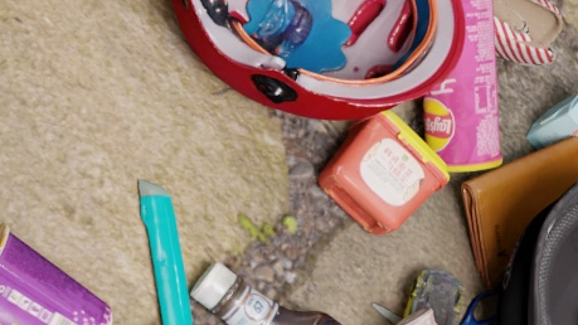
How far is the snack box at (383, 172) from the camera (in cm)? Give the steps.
Edge pixels: (344, 211), (419, 136)
True span: about 9.2 cm
Apparent span = sqrt((419 - 344)^2 + (211 - 136)^2) = 106 px
Focal length: about 1160 px
Depth = focal length * true span / apparent span = 1160 * 9.2 / 106 = 100.7 cm
